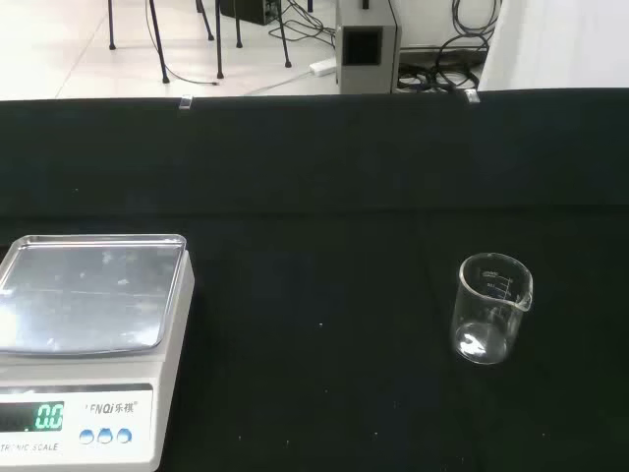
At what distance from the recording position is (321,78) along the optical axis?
2615mm

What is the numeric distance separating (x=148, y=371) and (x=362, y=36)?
1.822 m

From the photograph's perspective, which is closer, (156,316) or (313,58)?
(156,316)

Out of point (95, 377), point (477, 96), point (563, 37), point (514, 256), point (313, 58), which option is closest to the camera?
point (95, 377)

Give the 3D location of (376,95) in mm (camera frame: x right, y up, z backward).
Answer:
(104, 247, -1051)

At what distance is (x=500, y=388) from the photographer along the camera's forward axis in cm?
59.4

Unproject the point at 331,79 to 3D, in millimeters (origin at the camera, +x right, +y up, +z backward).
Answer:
(62, 685, -2607)

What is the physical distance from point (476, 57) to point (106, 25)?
1.816 m

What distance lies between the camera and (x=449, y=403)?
58.2cm

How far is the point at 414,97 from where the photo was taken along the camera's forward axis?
1049 millimetres

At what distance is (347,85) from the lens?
88.50 inches

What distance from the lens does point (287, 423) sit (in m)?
0.566

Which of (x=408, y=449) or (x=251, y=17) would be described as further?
(x=251, y=17)

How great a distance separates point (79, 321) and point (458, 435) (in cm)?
37.2

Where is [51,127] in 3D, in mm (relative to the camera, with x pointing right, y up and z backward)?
(-425, 176, -969)

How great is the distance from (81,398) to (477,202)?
0.549 meters

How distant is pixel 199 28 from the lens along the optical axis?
3015mm

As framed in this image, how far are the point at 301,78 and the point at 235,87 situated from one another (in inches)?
11.39

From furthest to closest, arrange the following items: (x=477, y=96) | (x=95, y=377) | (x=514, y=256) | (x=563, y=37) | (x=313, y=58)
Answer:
(x=313, y=58) → (x=563, y=37) → (x=477, y=96) → (x=514, y=256) → (x=95, y=377)

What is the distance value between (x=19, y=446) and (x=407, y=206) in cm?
52.9

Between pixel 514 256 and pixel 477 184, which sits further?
pixel 477 184

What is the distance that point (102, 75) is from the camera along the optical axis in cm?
263.2

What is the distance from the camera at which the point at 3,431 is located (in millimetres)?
512
